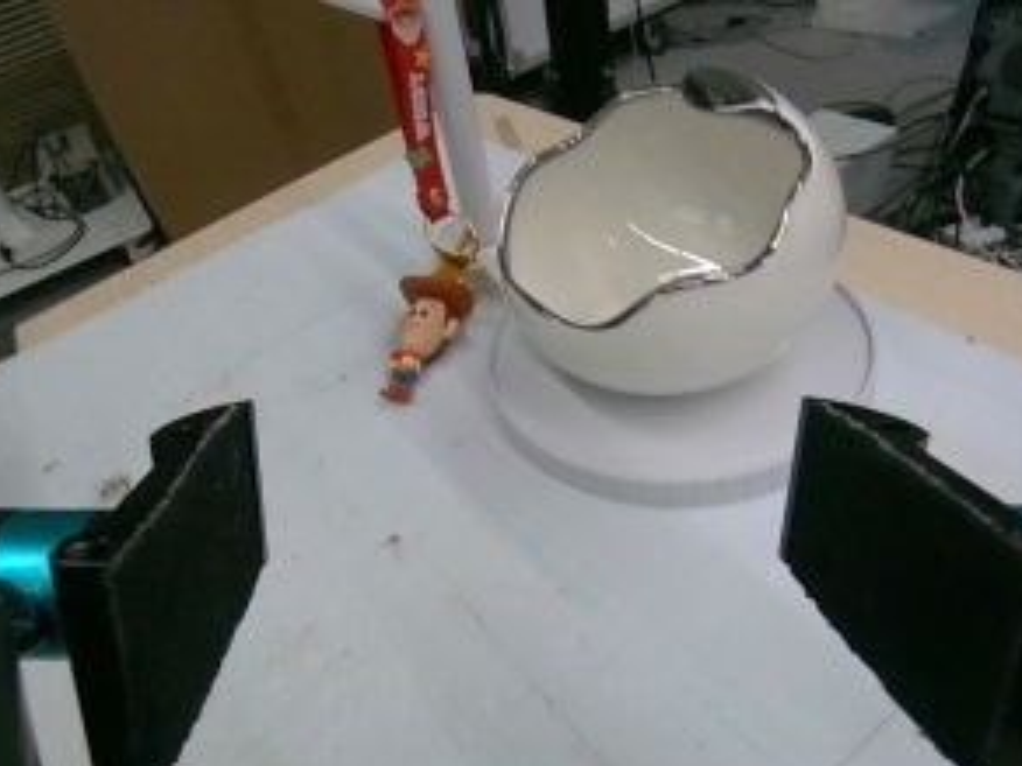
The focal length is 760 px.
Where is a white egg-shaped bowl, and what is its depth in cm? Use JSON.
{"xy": [666, 225], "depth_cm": 34.8}
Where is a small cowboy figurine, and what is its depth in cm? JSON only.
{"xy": [425, 330], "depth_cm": 38.1}
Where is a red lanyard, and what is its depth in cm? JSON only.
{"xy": [411, 96], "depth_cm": 36.9}
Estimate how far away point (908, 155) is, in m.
1.486
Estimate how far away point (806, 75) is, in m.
1.921
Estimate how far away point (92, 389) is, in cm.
44.8
